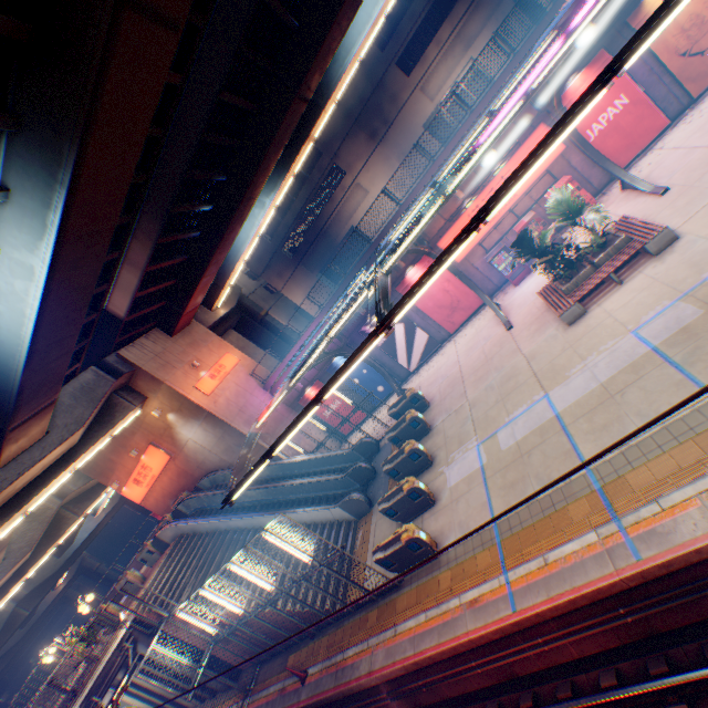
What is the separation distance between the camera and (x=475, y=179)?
675 inches

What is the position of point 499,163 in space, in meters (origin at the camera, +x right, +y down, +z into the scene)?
(6.84, -8.97, 16.64)

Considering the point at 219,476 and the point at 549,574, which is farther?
the point at 219,476

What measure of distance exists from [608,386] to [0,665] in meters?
81.4

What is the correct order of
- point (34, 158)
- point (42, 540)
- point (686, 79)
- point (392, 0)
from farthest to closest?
point (42, 540) > point (392, 0) > point (686, 79) > point (34, 158)

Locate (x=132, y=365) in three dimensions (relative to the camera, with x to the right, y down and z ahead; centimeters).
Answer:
(-1282, 67, 2045)

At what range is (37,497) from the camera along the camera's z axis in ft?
49.8

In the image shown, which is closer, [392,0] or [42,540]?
[392,0]

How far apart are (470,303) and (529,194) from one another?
19.6 ft

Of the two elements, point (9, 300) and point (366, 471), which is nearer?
point (9, 300)

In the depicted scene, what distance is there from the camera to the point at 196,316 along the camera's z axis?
2675 centimetres

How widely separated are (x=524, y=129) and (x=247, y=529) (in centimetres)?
2367

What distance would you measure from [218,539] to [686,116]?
95.6 feet

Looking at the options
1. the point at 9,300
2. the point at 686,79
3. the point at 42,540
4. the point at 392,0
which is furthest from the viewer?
the point at 42,540

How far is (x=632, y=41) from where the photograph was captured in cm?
444

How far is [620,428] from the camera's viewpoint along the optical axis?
28.8ft

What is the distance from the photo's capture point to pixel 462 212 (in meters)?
17.7

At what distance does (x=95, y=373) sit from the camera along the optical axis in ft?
61.9

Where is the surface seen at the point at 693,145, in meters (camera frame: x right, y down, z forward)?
(12.66, -7.79, 13.22)

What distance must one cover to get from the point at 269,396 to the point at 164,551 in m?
14.7

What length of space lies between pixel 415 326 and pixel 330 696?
54.5ft

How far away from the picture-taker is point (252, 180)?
59.3 feet

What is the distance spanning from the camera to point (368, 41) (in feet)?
64.7
